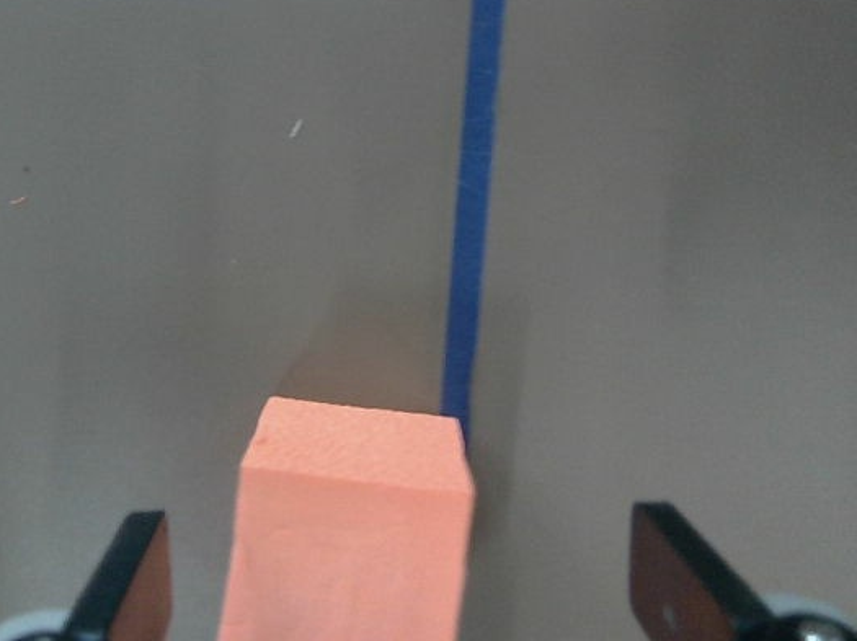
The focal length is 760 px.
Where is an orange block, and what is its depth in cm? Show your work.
Pixel: (355, 498)
Edge pixels: (236, 517), (468, 544)
Span in the image = √((468 - 236)² + (544 - 517)²) = 234 px
Actual span ≈ 5.4 cm
Depth = focal length · actual span / span in the image = 760 · 5.4 / 234 = 17.5 cm
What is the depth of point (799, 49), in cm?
22.2
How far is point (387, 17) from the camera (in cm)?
22.3
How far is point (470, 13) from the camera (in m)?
0.223
